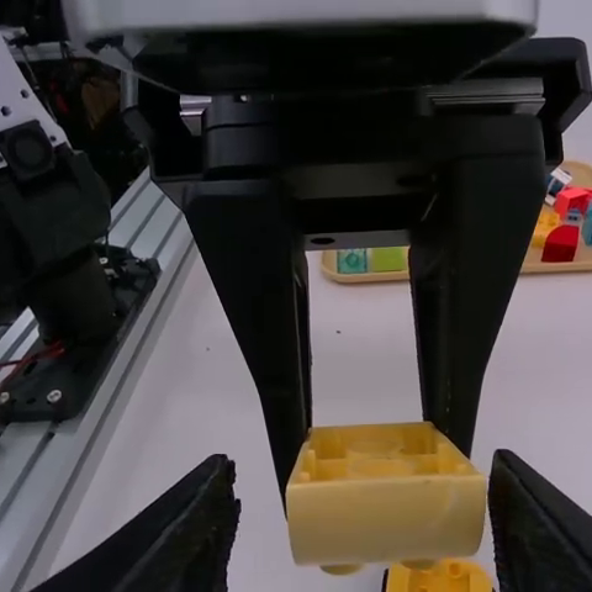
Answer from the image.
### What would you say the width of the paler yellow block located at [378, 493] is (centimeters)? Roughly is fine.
3 cm

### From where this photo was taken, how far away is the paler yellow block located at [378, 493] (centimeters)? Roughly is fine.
7 cm

